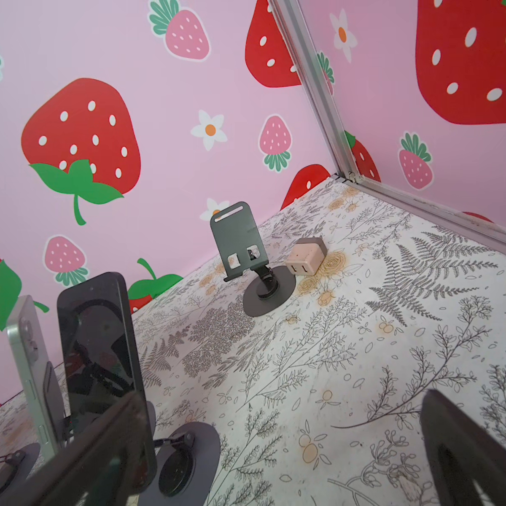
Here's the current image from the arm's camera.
The left-right offset of the phone stand at <235, 230> with respect to the end effector is 6 centimetres left.
The side offset from the fingertips to the small beige cube at <308, 251> works out to 4 centimetres right.
Along the gripper's pointing direction, the phone stand at <235, 230> lies ahead of the fingertips by 27 centimetres.
